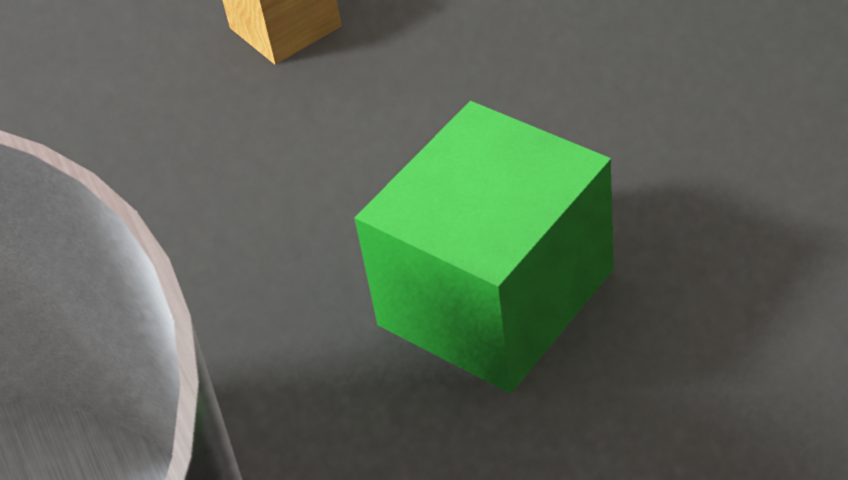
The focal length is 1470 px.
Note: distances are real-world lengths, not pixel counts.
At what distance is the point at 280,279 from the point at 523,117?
0.086 metres

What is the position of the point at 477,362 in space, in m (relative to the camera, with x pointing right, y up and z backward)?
(0.013, -0.029, -0.351)

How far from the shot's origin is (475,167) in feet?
1.142

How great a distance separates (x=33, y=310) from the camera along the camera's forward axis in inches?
13.01

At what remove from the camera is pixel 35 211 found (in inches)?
11.82

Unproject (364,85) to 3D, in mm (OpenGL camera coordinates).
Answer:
(-18, 46, -433)

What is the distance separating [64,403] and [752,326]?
168mm

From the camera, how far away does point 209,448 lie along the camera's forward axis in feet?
0.809

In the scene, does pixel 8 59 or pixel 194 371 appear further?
pixel 8 59

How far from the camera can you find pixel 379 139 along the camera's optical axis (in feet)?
1.367

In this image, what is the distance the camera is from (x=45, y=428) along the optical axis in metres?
0.355

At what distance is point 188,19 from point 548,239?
0.181m

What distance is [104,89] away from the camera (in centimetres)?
44.6

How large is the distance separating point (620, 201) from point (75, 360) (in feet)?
0.482

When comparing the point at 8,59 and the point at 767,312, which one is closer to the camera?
the point at 767,312

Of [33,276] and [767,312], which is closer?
[33,276]

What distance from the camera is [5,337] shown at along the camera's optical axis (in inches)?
13.47

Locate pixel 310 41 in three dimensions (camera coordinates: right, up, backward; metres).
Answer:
(-0.035, 0.061, -0.449)

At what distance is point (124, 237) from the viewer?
275mm

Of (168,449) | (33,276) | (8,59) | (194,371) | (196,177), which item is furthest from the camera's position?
(8,59)

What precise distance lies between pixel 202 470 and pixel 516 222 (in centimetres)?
11.8

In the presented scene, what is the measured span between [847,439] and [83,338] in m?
0.174

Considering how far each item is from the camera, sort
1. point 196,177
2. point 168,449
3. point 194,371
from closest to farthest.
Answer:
point 194,371
point 168,449
point 196,177
